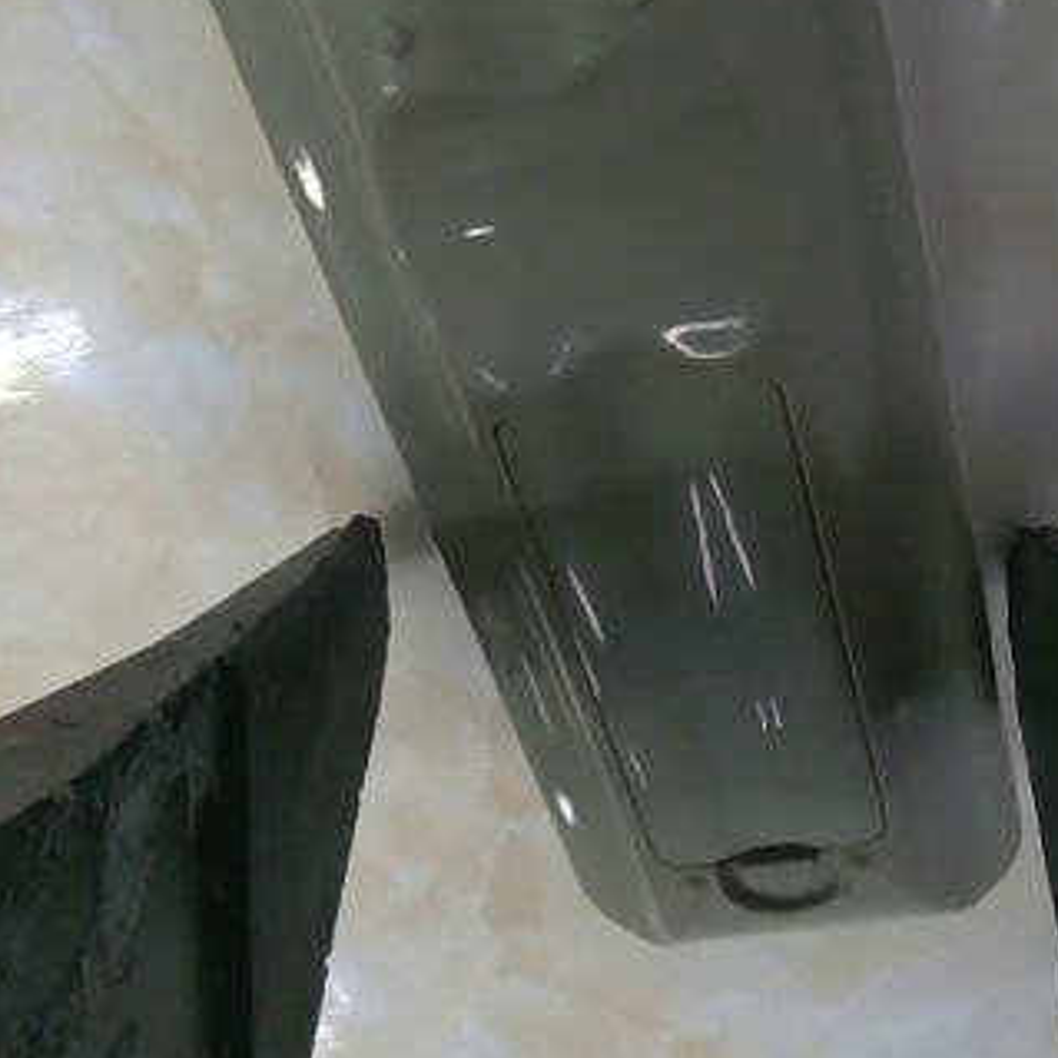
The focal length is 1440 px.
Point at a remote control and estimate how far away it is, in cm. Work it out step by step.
Location: (601, 223)
Edges: (356, 348), (916, 221)
Size in the image = √((916 - 356)² + (348 - 221)²) = 574 px
Actual size ≈ 4.7 cm
Distance = focal length × actual size / size in the image = 1440 × 4.7 / 574 = 11.8 cm
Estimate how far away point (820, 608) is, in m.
0.128
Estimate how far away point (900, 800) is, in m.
0.142
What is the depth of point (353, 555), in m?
0.134
